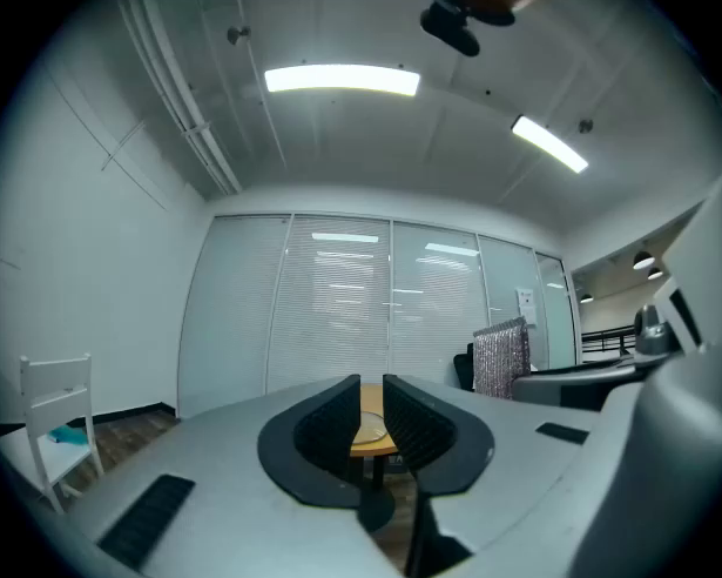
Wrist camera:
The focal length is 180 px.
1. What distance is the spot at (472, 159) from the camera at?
That's 186.3 cm.
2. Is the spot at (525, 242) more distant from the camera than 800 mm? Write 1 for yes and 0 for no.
1
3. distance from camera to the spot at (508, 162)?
Depth: 172.6 cm.
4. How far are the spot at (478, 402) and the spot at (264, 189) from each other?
About 239.6 cm, straight-line.
